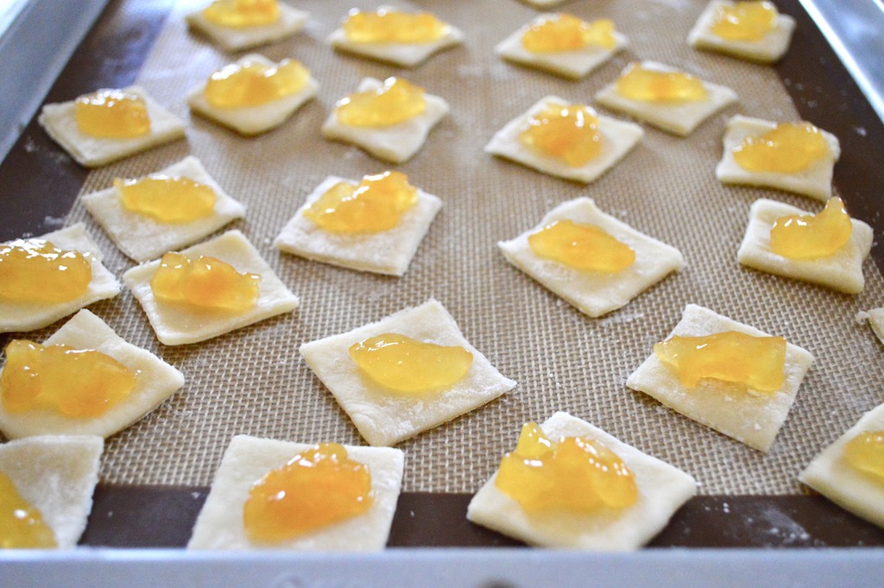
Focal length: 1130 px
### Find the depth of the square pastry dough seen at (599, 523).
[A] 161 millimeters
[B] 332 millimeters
B

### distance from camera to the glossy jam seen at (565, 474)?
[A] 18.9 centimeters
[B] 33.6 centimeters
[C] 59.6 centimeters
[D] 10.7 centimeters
B

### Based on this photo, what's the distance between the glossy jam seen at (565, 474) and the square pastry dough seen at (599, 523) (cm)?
1.7 centimeters

